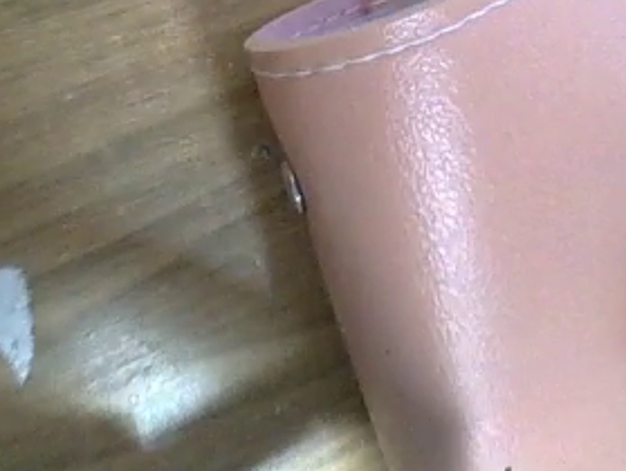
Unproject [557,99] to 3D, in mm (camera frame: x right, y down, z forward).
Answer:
(25, -14, 90)

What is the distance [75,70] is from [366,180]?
0.03m

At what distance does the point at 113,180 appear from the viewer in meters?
0.09

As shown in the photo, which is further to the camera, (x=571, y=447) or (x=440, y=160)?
(x=571, y=447)

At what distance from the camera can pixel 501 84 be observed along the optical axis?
0.09m

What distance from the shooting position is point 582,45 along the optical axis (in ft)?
0.30

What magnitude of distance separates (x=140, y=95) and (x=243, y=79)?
0.01 m

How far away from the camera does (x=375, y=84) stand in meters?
0.08

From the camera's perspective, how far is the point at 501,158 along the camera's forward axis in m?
0.09

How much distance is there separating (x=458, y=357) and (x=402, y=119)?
2.7 cm

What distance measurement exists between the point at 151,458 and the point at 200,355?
0.01 meters

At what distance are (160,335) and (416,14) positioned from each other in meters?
0.04

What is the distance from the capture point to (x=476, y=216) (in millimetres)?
89

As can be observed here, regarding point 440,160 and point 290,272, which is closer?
point 440,160

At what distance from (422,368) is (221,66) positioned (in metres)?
0.04

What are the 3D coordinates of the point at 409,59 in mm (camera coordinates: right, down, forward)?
(9, -16, 80)

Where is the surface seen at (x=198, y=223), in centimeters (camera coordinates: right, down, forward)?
(-1.3, -0.1, 9.8)

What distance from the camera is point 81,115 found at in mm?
89

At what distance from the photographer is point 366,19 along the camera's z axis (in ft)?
0.27

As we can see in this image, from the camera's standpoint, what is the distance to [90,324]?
9.4 cm
